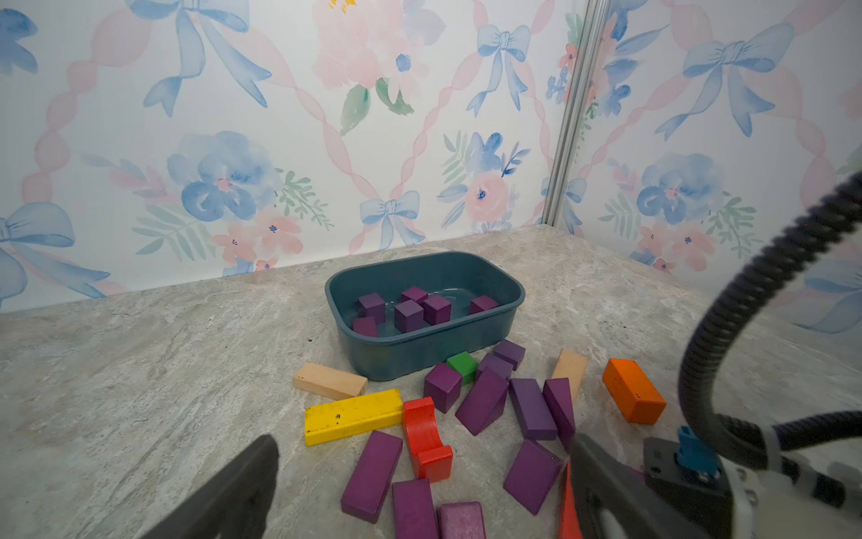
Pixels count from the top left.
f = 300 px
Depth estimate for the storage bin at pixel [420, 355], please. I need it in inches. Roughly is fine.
13 inches
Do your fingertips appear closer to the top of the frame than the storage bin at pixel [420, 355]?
no
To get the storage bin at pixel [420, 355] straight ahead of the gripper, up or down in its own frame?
down
